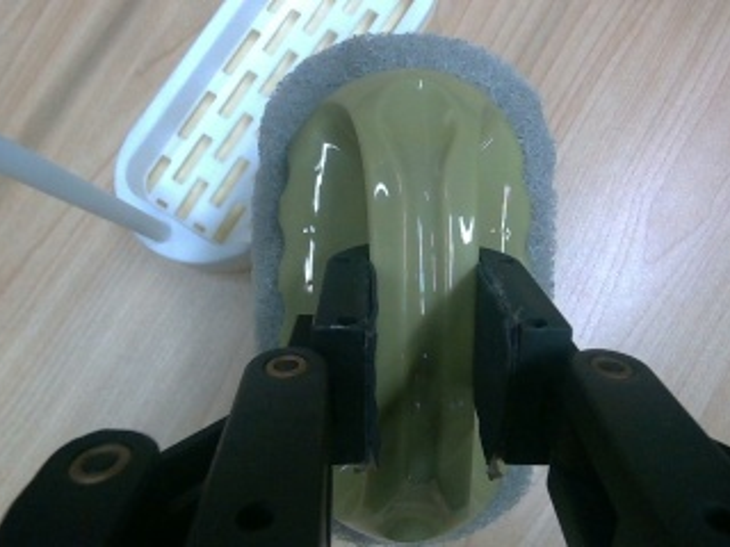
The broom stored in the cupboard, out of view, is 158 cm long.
From where this photo was taken, how far away is point [49, 85]?
It's roughly 8.6 in from the lens.

Determine whether the green scrubber near [409, 169] or the white slotted tray near [231, 115] is closer to the camera.
The green scrubber, by the look of it.

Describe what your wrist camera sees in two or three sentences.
Two black gripper fingers are closed on either side of the glossy green handle of a scrubber with a grey sponge pad. Behind it is a white slotted piece with a pale rod next to it. Everything is above or on a light surface with a wood grain.

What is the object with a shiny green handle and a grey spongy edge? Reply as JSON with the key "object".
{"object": "scrubber"}

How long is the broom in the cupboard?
The broom in the cupboard is 158 cm long.

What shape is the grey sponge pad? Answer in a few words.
A rounded oblong.

